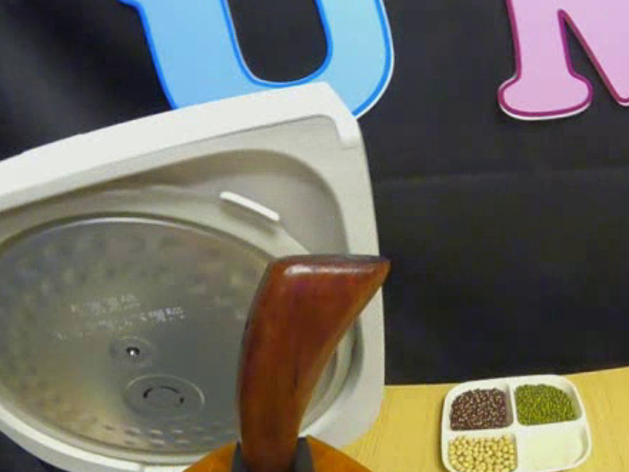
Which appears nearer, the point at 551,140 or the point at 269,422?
the point at 269,422

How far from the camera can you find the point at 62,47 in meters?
0.463

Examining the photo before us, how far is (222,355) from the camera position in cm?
19.2

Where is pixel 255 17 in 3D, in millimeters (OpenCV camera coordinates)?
(-61, -281, 462)

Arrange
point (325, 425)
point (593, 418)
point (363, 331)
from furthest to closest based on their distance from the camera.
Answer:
point (593, 418), point (325, 425), point (363, 331)

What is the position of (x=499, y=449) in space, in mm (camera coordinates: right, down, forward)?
(193, 242, 389)

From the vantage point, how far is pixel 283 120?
0.134m

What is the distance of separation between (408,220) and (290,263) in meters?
0.451

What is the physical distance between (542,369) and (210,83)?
24.66 inches

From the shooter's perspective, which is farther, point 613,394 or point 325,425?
point 613,394

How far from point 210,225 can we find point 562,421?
44.7cm

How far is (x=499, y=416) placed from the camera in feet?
1.421

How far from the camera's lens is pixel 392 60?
464 mm

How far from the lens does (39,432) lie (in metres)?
0.224

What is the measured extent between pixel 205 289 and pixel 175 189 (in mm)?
49

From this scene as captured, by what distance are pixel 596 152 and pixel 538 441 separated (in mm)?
368

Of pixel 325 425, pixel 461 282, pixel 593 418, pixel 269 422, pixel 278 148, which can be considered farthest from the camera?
pixel 461 282

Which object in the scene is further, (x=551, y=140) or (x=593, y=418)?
(x=551, y=140)

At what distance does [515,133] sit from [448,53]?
0.125 m

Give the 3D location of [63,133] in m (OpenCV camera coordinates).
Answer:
(-0.312, -0.148, 0.500)

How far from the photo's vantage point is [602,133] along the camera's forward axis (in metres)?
0.449

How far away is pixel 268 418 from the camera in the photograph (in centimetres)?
10.7

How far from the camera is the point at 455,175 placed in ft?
1.656
